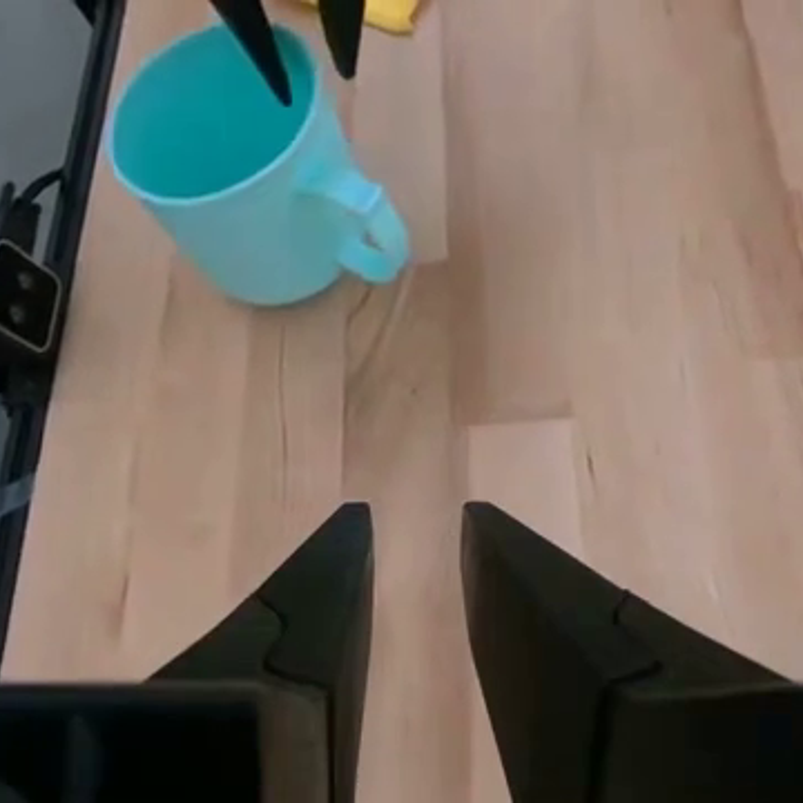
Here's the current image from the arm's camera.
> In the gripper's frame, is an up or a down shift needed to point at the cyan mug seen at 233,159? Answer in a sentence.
To aim directly at the cyan mug seen at 233,159, the end effector must shift, in its own frame, up.
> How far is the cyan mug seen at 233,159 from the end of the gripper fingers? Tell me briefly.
My estimate: 248 millimetres.
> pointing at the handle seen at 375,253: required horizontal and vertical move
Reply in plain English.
4 millimetres to the left and 11 millimetres up, then it's aligned.
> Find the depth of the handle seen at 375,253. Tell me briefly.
Roughly 294 millimetres from the viewpoint.
